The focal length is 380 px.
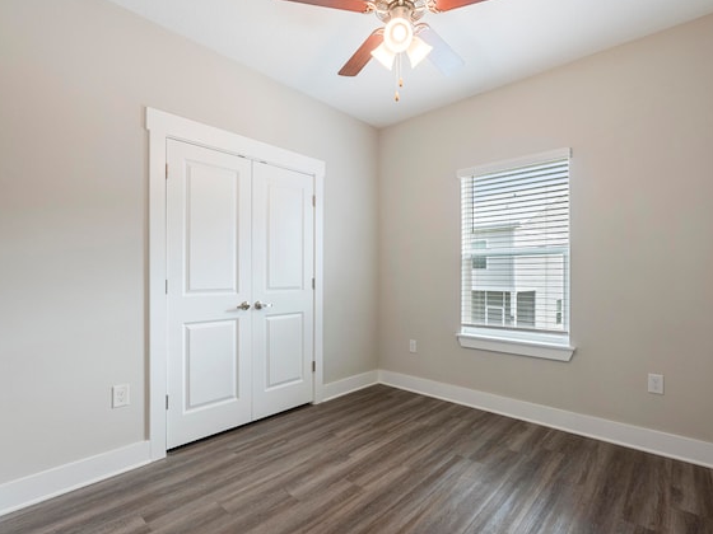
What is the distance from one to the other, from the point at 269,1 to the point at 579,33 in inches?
78.7

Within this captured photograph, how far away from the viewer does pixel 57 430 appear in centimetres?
208

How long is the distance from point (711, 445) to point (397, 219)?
2894 millimetres

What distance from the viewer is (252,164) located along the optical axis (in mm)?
2964

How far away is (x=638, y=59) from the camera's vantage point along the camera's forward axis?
2466 millimetres

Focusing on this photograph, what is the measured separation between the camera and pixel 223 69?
9.17 ft

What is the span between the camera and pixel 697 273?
225cm

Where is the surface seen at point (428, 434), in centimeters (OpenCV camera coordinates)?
(53, 123, 275)

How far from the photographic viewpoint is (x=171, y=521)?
1.82 m

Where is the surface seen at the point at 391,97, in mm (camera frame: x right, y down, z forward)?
(320, -1529, 3372)

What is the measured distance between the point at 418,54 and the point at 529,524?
2397mm

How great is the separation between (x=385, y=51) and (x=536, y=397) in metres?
2.69

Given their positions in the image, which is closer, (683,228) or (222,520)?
(222,520)

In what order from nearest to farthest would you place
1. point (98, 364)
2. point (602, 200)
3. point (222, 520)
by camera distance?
point (222, 520), point (98, 364), point (602, 200)

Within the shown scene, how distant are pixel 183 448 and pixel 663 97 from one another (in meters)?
3.92

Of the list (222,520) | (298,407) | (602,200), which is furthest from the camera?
(298,407)

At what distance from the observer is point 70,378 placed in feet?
6.95

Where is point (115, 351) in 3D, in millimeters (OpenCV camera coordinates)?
(-1423, 501, 2274)

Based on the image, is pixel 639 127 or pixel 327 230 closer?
pixel 639 127

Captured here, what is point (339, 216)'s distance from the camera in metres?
3.70

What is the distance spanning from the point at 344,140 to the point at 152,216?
6.58ft

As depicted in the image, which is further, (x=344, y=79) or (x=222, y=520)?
(x=344, y=79)

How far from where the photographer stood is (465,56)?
2700 mm
